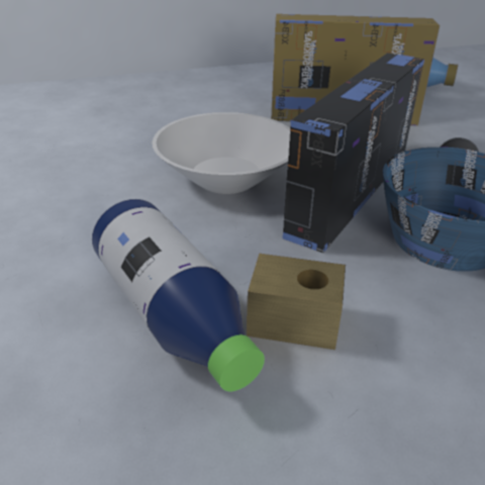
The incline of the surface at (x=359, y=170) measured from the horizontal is 90 degrees.
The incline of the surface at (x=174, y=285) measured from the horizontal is 24 degrees.
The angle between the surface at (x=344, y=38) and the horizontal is 90 degrees.
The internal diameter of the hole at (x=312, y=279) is 2.1 cm.
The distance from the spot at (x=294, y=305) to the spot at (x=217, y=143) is 27.8 cm.
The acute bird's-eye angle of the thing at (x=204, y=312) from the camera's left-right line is 57 degrees.
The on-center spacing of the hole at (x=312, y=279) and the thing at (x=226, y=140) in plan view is 21.8 cm.
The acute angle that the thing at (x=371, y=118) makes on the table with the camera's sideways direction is 58 degrees.
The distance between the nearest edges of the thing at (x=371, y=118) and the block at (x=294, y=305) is 6.4 cm.
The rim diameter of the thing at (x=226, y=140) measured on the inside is 13.6 cm.
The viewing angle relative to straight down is 55 degrees.
